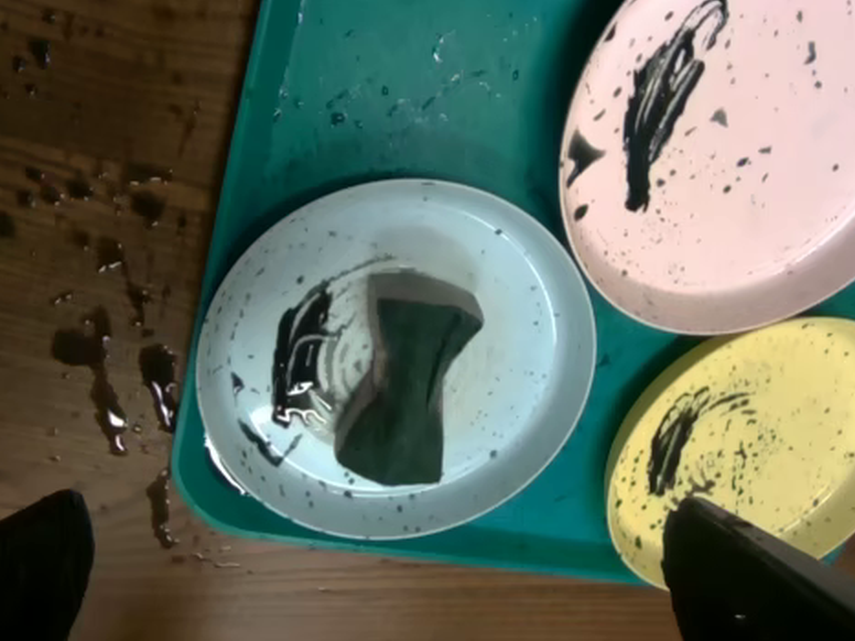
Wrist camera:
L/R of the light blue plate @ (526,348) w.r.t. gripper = right
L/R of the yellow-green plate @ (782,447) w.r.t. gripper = right
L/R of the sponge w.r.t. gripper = right
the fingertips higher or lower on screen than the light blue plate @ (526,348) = lower
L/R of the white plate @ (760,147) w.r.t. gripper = right
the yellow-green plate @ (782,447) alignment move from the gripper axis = 24.1 centimetres right / 15.5 centimetres down
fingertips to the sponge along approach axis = 14.7 centimetres
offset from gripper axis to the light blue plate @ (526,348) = 7.4 centimetres right / 7.6 centimetres down
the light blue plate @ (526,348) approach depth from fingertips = 19.1 centimetres
